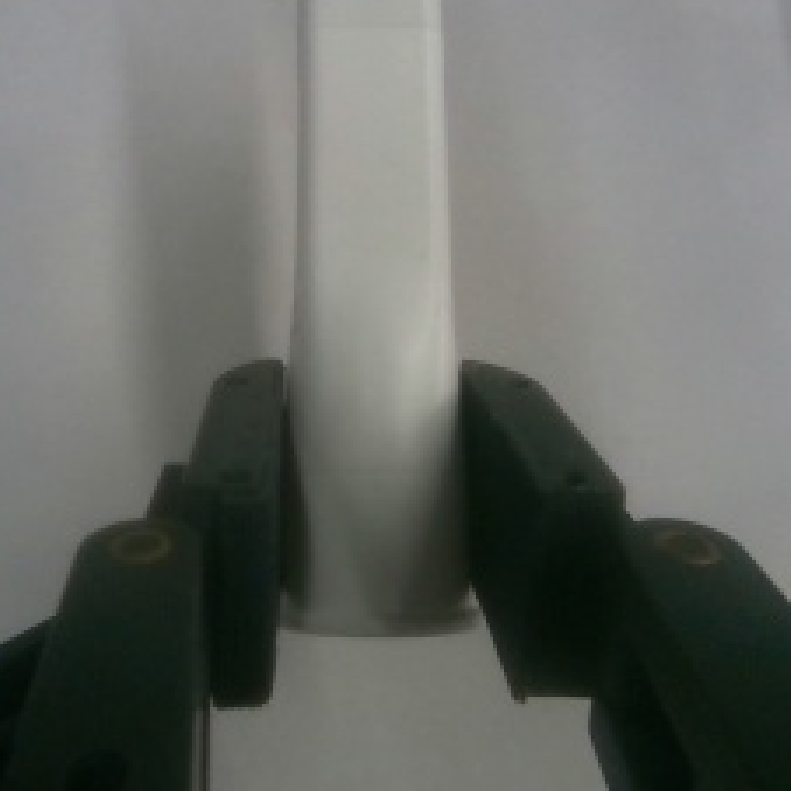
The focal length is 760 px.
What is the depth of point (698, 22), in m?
0.199
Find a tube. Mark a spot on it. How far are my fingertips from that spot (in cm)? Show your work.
Where the fingertips would meet: at (363, 415), depth ≈ 11.2 cm
Tube: at (369, 302), depth ≈ 7.9 cm
Forward = object depth − fingertip depth = 7.9 − 11.2 = -3.3 cm
Right of the fingertips ≈ -0.2 cm
Down from the fingertips ≈ -1.4 cm
Distance = √(forward² + right² + down²) = √((-3.3)² + (-0.2)² + (-1.4)²) = 3.6 cm
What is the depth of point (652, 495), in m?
0.172
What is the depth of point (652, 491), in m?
0.172
